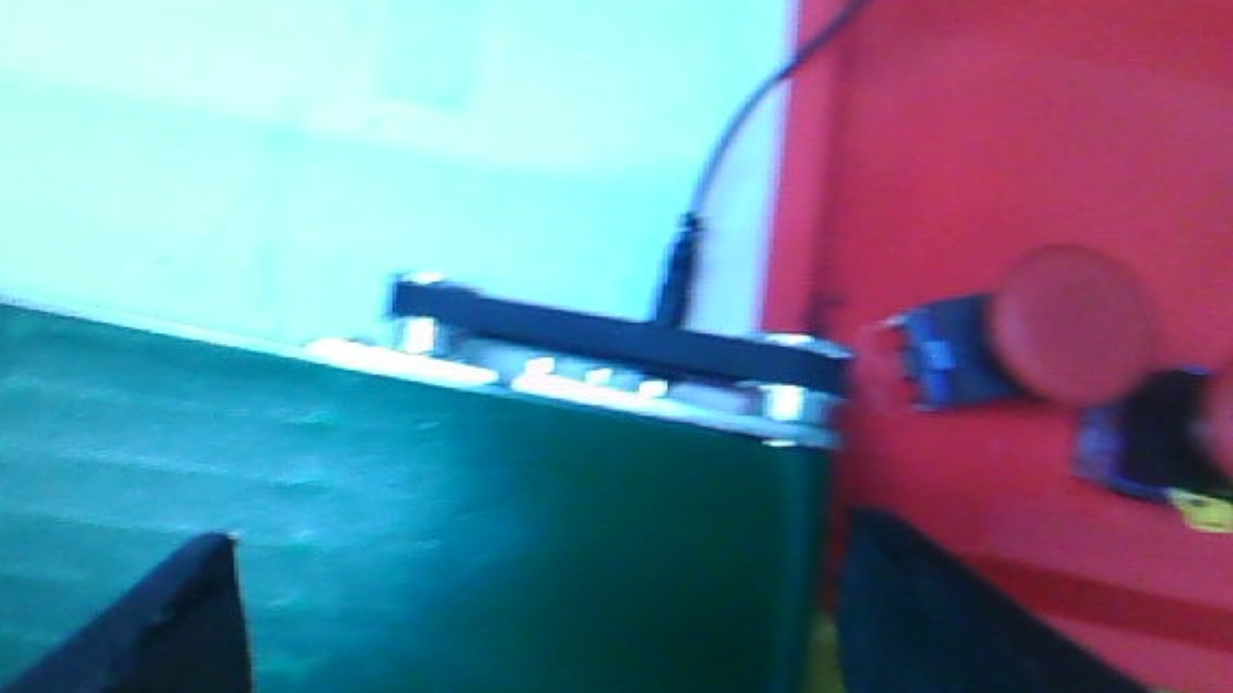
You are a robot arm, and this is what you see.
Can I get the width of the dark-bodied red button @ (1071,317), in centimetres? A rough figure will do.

approximately 4cm

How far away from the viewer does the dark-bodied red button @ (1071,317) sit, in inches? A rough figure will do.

approximately 10in

